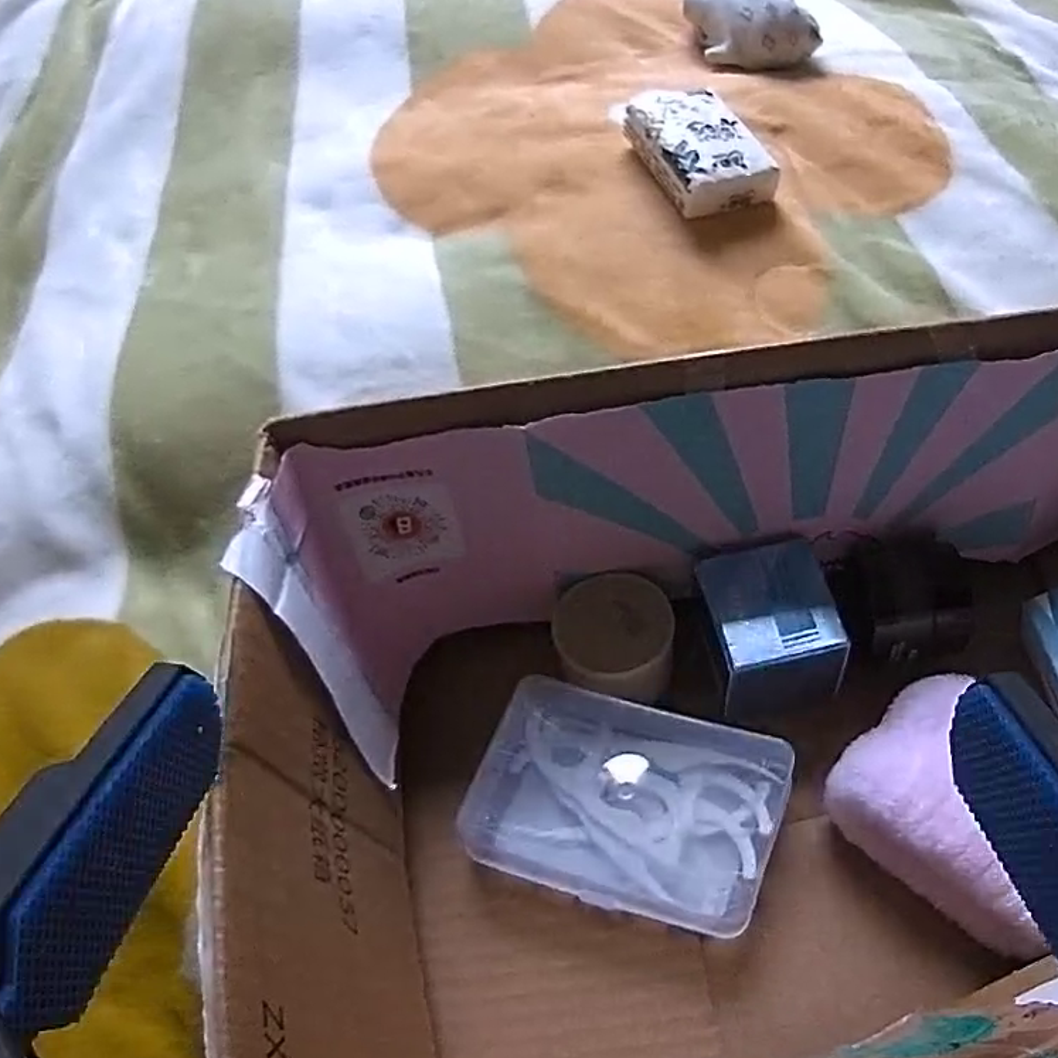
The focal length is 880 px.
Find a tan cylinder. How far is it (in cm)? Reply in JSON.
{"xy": [612, 630], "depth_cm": 24.4}
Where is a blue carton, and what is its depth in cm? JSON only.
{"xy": [769, 643], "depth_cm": 23.0}
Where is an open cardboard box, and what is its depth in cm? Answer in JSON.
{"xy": [333, 921], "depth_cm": 16.1}
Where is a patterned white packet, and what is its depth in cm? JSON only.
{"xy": [700, 153], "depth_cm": 36.3}
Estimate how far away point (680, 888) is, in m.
0.207
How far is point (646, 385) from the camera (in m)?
0.213
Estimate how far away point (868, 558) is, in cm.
25.3
